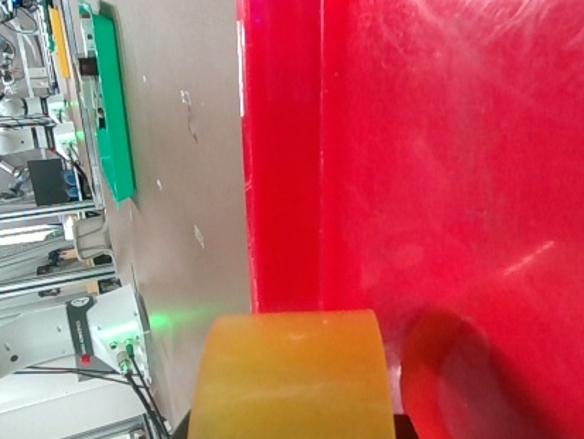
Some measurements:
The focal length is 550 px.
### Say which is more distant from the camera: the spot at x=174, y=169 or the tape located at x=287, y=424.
I think the spot at x=174, y=169.

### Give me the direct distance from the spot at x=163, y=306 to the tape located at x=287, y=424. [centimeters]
Around 79.1 centimeters, point to point.

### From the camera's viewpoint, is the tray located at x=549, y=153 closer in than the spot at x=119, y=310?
Yes

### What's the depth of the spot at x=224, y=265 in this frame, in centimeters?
Around 46.2 centimeters.

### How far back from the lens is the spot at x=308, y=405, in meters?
About 0.127 meters from the camera.

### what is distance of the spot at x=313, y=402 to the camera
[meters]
Close to 0.127 meters.

